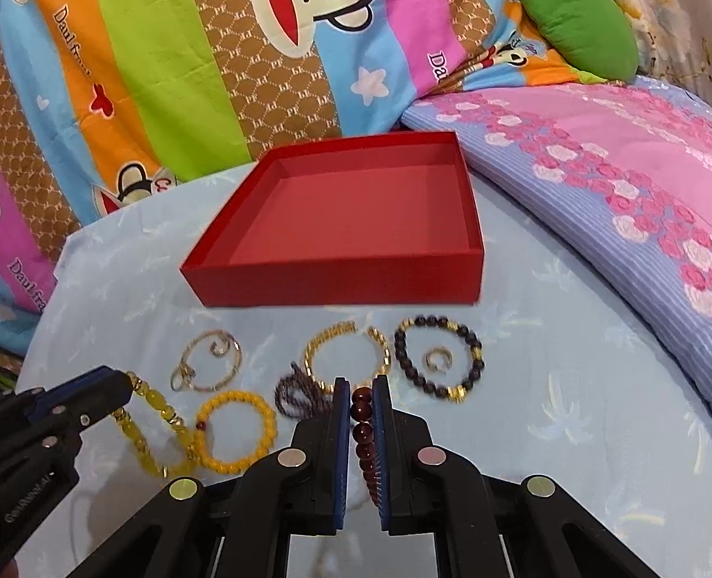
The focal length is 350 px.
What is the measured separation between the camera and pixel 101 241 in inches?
18.32

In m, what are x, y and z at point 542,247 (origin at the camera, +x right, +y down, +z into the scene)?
(0.166, -0.039, 0.281)

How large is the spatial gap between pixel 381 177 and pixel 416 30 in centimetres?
29.0

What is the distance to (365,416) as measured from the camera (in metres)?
0.112

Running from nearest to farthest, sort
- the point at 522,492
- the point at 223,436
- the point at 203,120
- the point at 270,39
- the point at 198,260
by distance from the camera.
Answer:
the point at 522,492
the point at 223,436
the point at 198,260
the point at 270,39
the point at 203,120

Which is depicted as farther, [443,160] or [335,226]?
[443,160]

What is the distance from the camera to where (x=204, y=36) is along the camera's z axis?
37.1 cm

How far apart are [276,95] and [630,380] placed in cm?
51.7

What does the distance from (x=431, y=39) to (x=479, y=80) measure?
0.391ft

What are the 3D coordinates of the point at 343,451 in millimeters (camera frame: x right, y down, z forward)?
(-3, 42, 84)

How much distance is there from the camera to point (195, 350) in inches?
10.70

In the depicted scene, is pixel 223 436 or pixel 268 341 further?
pixel 268 341

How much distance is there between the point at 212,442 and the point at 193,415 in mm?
30

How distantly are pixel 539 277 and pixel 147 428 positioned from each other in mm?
334

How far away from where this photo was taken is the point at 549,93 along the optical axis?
0.486 meters

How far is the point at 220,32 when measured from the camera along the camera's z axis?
37.1 cm

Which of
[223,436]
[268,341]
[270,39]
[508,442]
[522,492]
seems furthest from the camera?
[270,39]

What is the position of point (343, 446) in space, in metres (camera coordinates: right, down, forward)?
(-0.003, 0.041, 0.086)

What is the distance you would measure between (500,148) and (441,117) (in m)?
0.133

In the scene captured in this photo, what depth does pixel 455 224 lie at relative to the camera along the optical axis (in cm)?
32.2

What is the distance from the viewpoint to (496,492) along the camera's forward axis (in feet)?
0.220

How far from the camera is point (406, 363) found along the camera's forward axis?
0.223 m

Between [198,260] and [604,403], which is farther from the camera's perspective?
[198,260]
